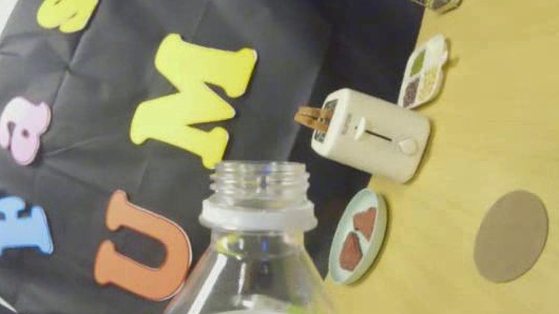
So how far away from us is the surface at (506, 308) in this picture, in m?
0.244 m
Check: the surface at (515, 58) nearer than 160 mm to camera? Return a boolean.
False
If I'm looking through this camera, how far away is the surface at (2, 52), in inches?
34.3 in
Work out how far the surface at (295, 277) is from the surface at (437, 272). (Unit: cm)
39.2 cm
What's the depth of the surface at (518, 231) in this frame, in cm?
28.6 cm
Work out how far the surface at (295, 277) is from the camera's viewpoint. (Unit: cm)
9.2 cm
